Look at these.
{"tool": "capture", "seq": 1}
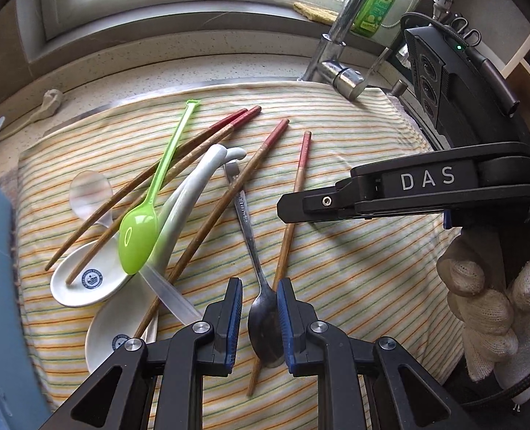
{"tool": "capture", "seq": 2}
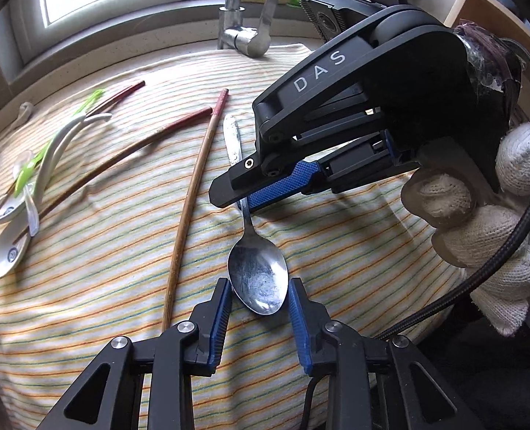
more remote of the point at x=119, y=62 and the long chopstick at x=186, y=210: point at x=119, y=62
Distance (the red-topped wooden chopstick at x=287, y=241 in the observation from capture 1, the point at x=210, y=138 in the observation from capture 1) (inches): 3.9
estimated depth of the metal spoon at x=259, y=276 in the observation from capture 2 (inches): 4.9
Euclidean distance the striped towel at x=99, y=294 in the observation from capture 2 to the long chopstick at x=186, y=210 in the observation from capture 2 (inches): 3.3
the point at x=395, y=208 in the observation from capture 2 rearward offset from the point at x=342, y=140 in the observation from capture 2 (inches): 3.1
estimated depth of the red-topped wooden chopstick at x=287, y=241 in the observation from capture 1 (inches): 6.0
